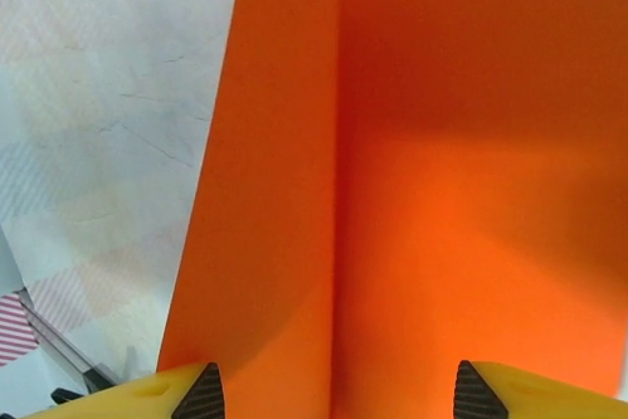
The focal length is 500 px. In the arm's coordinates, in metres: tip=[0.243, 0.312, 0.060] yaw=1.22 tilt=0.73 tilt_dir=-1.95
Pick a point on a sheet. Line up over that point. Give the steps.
Sheet: pixel (462, 186)
Spot straight below the gripper: (466, 275)
Gap right in the picture ≈ -0.003 m
Gap up in the picture ≈ 0.023 m
Picture right, in the arm's axes = (cos(yaw), sin(yaw)) = (cos(1.22), sin(1.22)) = (0.344, 0.939)
Picture up, in the arm's axes = (-sin(yaw), cos(yaw)) = (-0.939, 0.344)
Move = gap right * picture right + gap up * picture up = -0.003 * (0.344, 0.939) + 0.023 * (-0.939, 0.344) = (-0.023, 0.005) m
Target = tip + move = (0.243, 0.312) + (-0.023, 0.005) = (0.220, 0.317) m
Distance to move = sqrt((-0.023)^2 + 0.005^2) = 0.024 m
Lined up already (within 0.02 m)? 0.024 >= 0.02, so no
